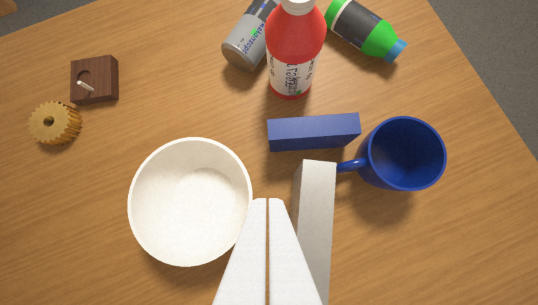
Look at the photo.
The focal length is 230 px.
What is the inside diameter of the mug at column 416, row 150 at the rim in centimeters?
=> Roughly 7.5 centimetres
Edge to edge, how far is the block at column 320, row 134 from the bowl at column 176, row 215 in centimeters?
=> Roughly 3.7 centimetres
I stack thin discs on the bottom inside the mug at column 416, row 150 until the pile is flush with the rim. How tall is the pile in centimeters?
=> Roughly 5.9 centimetres
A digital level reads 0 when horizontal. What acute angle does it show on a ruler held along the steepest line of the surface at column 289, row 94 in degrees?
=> Roughly 90°
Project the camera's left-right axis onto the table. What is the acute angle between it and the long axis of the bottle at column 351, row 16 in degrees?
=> Roughly 41°
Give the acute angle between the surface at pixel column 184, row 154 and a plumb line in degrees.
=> Roughly 27°
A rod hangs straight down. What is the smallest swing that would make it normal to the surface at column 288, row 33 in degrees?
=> Roughly 58°
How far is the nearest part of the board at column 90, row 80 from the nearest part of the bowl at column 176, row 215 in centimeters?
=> Roughly 13.4 centimetres
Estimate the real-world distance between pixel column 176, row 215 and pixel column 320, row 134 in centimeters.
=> Roughly 20.7 centimetres
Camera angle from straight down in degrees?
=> Roughly 12°
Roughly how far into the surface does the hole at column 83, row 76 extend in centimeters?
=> Roughly 0.4 centimetres
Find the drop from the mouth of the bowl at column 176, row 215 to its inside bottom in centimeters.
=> Roughly 5.0 centimetres
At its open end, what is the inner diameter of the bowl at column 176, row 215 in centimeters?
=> Roughly 13.0 centimetres
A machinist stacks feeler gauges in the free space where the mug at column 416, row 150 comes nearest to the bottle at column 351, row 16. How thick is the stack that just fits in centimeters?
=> Roughly 9.6 centimetres
